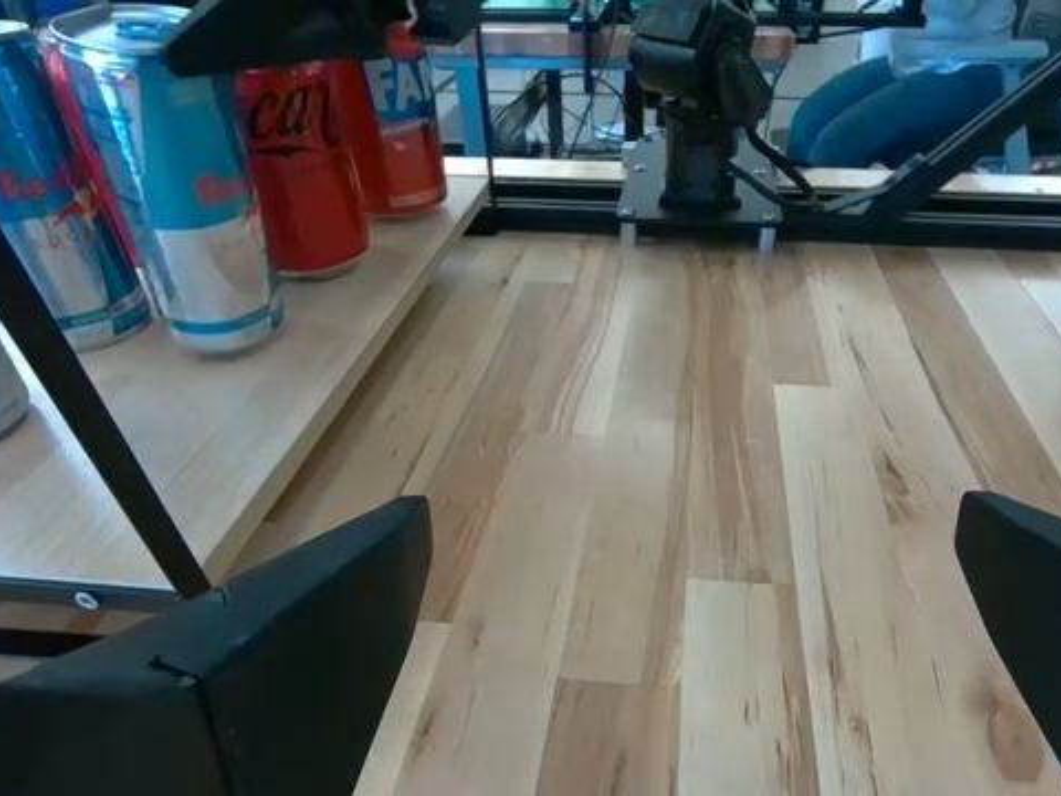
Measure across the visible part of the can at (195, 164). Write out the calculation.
Physical size: about 5.5 cm
Opposite edges: (115, 201), (242, 144)
Apparent size = sqrt((242 - 115)^2 + (201 - 144)^2) = 139 px
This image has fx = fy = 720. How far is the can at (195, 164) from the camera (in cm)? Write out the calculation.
Distance = focal length * physical size / apparent size = 720 * 5.5 / 139 = 28.5 cm
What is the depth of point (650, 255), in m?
0.539
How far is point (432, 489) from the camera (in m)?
0.329
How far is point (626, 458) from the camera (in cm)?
34.8
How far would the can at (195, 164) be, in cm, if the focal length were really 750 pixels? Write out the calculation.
Distance = focal length * physical size / apparent size = 750 * 5.5 / 139 = 29.7 cm
